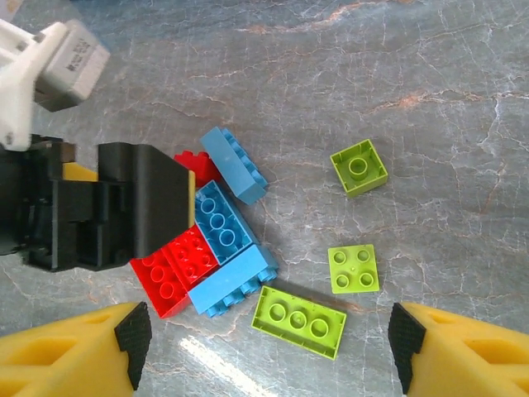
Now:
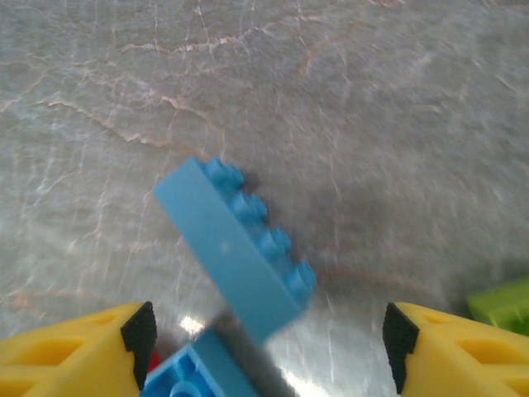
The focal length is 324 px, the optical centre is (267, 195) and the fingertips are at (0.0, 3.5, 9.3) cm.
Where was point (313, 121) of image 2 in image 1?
[272, 101]
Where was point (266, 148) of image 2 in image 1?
[251, 114]
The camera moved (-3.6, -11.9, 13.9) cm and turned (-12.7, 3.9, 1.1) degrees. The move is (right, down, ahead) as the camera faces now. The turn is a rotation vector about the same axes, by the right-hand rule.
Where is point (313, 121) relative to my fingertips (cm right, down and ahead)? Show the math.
In image 1: (272, 101)
Lens distortion: small
Corrected for the turn = (272, 101) rotated by (12.7, -3.9, -1.1) degrees = (247, 16)
Disparity in y = 16 - 121 = -105 px
Pixels from centre = 16 - 195 = -179 px
Depth = (focal length · move down - pixels from centre · move ahead) / disparity = (324 · (-11.9) - (-179) · 13.9) / (-105) = (-3855.6 - (-2488.1)) / (-105) = -1367.5 / (-105) = 13.0 cm
Right of the camera = (x - centre x) · depth / focal length = (313 - 267) · 13.0 / 324 = 1.8 cm
Down from the camera = (y - centre y) · depth / focal length = (121 - 195) · 13.0 / 324 = -3.0 cm
From the fingertips = (right, down, depth) - fingertips = (1.8, -3.0, 13.0) - (0.0, 3.5, 9.3) = (1.8, -6.5, 3.7) cm
Between the fingers? no
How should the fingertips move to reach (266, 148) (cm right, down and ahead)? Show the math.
In image 1: (251, 114)
Lens distortion: small
Corrected for the turn = (251, 114) rotated by (12.7, -3.9, -1.1) degrees = (224, 32)
Disparity in y = 32 - 148 = -116 px
Pixels from centre = 32 - 195 = -163 px
Depth = (focal length · move down - pixels from centre · move ahead) / disparity = (324 · (-11.9) - (-163) · 13.9) / (-116) = (-3855.6 - (-2265.7)) / (-116) = -1589.9 / (-116) = 13.7 cm
Right of the camera = (x - centre x) · depth / focal length = (266 - 267) · 13.7 / 324 = 0.0 cm
Down from the camera = (y - centre y) · depth / focal length = (148 - 195) · 13.7 / 324 = -2.0 cm
From the fingertips = (right, down, depth) - fingertips = (0.0, -2.0, 13.7) - (0.0, 3.5, 9.3) = (0.0, -5.5, 4.4) cm
Between the fingers? no
